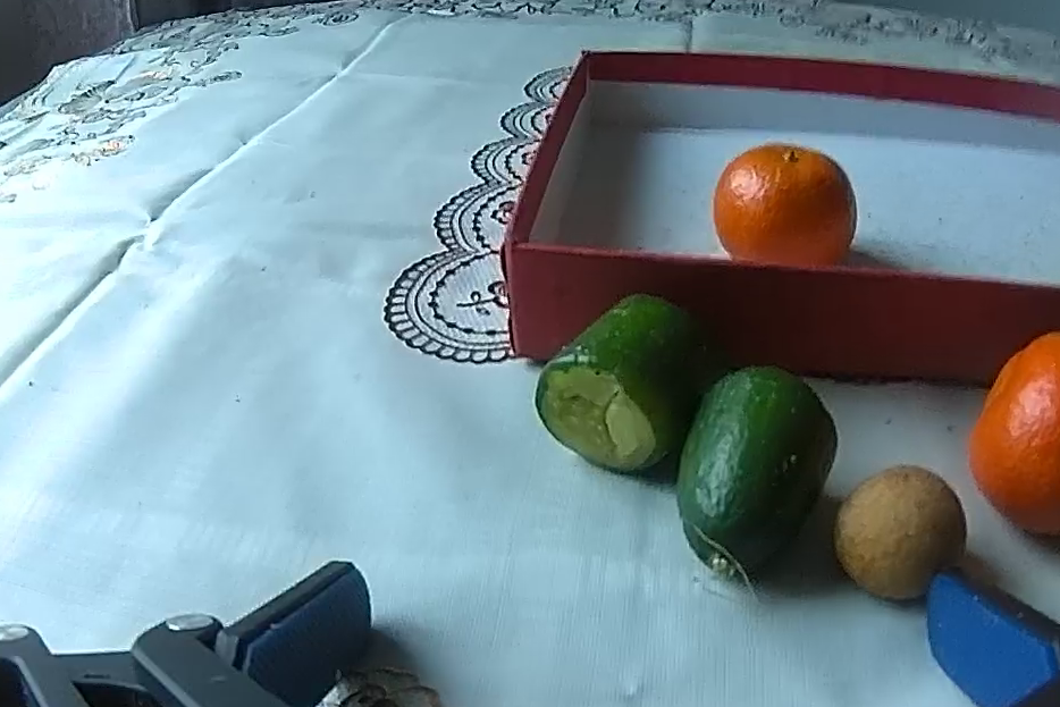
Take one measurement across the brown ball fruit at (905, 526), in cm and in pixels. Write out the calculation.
Physical size: about 2.6 cm
Endpoints: (851, 581), (948, 484)
Size in pixels = sqrt((948 - 851)^2 + (581 - 484)^2) = 137 px
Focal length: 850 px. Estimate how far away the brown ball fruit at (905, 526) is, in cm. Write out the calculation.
Depth = focal length * physical size / size in pixels = 850 * 2.6 / 137 = 16.1 cm
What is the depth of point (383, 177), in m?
0.314
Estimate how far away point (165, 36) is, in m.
0.557
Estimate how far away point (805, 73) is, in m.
0.349
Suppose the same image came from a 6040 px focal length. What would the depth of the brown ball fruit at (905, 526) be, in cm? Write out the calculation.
Depth = focal length * physical size / size in pixels = 6040 * 2.6 / 137 = 114.6 cm
